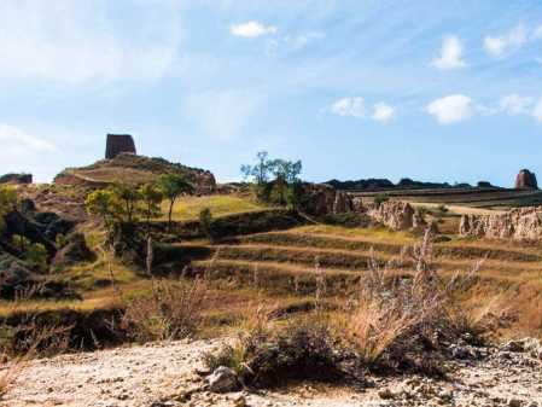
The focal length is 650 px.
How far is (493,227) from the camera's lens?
4883 centimetres

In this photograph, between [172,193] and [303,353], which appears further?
[172,193]

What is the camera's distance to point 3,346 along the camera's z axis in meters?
7.31

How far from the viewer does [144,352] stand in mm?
6854

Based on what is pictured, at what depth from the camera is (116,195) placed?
5933 cm

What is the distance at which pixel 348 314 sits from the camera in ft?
22.0

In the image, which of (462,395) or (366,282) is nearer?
(462,395)

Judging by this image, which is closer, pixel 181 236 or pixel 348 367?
pixel 348 367

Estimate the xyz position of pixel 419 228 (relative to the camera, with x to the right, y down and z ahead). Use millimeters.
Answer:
(12141, 2083, 51917)

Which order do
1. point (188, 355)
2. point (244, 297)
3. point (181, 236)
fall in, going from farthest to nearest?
point (181, 236)
point (244, 297)
point (188, 355)

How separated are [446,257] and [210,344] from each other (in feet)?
127

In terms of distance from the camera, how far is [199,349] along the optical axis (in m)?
6.32

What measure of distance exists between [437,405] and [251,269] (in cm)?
4287

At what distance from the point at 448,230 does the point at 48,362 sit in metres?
52.2

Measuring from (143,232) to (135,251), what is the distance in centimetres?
536

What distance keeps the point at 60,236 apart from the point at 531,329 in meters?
59.9

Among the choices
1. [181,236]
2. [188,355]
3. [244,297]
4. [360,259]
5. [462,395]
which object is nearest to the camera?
[462,395]

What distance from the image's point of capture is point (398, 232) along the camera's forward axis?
53.5 m

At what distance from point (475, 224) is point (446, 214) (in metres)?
21.6

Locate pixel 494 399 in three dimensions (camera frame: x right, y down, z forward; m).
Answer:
(1.79, 1.58, 5.03)

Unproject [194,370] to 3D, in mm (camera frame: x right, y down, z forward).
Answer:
(-618, 1373, 5427)

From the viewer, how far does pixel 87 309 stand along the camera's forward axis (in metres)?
30.8

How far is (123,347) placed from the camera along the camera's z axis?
7786mm
